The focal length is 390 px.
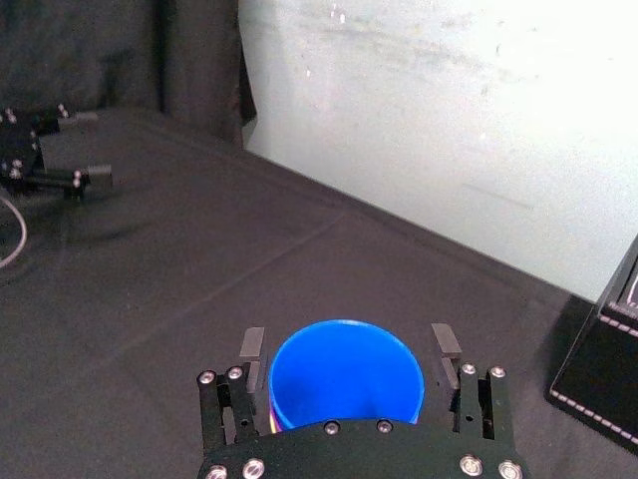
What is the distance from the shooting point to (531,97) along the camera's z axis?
22.46 inches

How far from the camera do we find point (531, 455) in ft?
0.810

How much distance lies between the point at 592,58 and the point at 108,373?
0.647m

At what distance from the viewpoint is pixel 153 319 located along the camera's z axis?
12.69 inches

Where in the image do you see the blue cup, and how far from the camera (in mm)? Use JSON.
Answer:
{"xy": [344, 374], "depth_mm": 201}

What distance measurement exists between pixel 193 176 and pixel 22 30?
0.398m

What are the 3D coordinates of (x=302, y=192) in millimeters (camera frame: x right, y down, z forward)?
(-27, -72, 530)

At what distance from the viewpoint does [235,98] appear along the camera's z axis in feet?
2.795

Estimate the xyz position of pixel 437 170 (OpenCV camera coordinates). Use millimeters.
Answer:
(210, -139, 720)

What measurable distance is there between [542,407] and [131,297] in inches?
13.26

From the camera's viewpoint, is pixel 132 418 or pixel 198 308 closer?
pixel 132 418

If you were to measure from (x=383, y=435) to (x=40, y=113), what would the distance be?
411 millimetres

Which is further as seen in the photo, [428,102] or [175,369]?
[428,102]

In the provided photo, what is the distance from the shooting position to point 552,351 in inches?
12.62

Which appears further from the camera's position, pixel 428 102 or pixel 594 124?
pixel 428 102

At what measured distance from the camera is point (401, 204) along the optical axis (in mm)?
806

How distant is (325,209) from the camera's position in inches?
19.45

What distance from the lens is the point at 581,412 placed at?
0.869 feet
